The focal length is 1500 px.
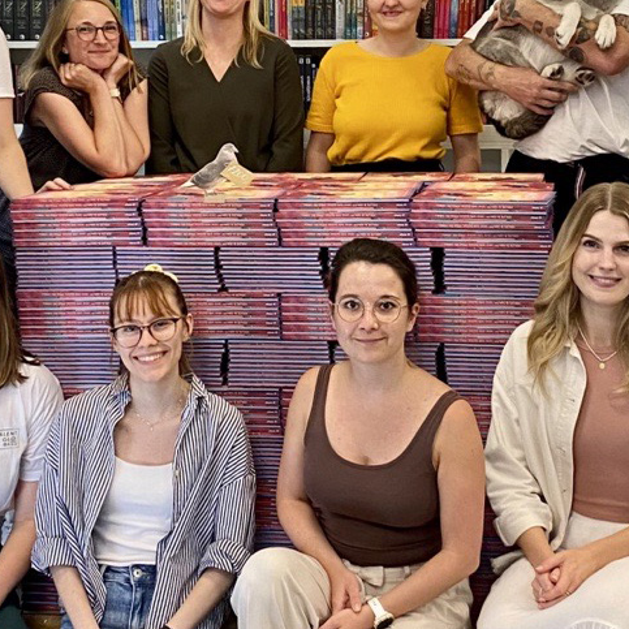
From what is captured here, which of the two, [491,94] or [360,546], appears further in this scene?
[491,94]

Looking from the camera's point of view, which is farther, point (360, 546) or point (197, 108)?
point (197, 108)

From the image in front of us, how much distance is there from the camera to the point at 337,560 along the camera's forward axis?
3007mm

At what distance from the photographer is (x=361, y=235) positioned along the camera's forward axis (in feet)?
10.7

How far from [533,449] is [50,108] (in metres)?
1.56

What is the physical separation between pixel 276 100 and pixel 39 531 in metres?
1.47

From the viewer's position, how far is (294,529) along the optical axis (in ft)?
10.0

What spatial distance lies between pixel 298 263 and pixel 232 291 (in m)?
0.16

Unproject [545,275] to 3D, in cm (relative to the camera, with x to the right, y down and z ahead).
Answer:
(48, -8, 312)

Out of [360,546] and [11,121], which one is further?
[11,121]

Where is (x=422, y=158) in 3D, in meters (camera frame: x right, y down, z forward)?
(0.29, -0.41, 3.99)

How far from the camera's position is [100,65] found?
382cm

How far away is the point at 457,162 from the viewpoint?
13.4 ft

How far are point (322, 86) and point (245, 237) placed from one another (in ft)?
2.84

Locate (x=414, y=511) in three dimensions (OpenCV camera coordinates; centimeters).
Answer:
(20, 39, 299)

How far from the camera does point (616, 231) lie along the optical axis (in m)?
2.93

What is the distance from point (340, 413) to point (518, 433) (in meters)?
0.36

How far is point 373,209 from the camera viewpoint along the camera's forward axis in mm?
3238

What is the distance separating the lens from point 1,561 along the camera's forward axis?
10.4 ft

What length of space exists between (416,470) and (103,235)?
0.91 metres

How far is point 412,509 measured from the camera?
2.99 meters
